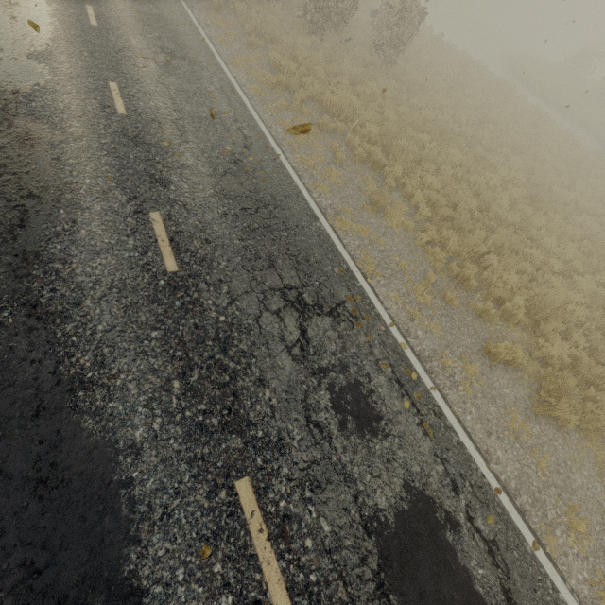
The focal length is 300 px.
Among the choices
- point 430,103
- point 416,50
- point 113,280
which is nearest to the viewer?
point 113,280

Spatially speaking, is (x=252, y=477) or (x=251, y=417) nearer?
(x=252, y=477)

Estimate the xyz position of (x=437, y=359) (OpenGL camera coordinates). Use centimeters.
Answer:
(272, -116, -612)

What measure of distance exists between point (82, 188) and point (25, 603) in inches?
237

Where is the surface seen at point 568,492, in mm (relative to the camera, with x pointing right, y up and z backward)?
(4670, -3326, -5309)

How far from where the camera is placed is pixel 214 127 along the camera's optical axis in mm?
8148

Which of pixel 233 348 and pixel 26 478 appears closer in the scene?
pixel 26 478

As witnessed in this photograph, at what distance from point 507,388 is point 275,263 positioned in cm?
539

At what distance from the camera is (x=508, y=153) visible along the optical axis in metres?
12.7

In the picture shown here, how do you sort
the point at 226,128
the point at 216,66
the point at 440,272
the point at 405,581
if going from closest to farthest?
1. the point at 405,581
2. the point at 440,272
3. the point at 226,128
4. the point at 216,66

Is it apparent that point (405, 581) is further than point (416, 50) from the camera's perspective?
No

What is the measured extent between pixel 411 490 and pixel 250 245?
16.5 ft

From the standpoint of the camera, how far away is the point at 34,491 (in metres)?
3.34

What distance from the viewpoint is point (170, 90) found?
852 centimetres

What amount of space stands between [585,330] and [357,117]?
9703mm

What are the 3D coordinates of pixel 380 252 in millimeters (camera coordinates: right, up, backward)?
(1934, 1230, -7500)

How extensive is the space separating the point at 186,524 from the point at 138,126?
8174 millimetres

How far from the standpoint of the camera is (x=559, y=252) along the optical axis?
960 cm

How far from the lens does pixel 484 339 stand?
6.80m

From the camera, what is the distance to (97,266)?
4988 mm

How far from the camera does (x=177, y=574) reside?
3258mm

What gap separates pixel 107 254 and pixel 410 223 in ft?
23.4

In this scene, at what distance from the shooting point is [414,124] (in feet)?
39.5
